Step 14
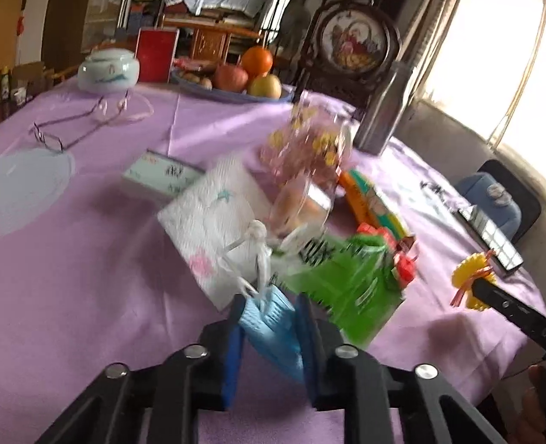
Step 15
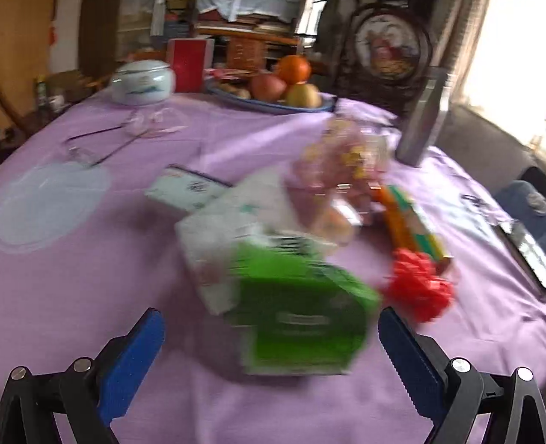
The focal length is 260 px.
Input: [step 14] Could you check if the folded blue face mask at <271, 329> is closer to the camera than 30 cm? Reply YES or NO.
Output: YES.
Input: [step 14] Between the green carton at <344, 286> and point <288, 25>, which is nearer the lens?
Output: The green carton at <344, 286>.
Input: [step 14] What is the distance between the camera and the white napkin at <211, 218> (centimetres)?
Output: Approx. 18.0 cm.
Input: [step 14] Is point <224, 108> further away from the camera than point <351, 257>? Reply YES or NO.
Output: YES.
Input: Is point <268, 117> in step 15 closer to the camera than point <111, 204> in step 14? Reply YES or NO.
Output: NO.
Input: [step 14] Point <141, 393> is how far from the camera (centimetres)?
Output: Approx. 5.6 cm.
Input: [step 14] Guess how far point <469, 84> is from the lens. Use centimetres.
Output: Approx. 97.7 cm.
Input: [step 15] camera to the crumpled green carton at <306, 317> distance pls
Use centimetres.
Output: Approx. 11.7 cm.
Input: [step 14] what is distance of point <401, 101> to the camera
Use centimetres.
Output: Approx. 43.7 cm.
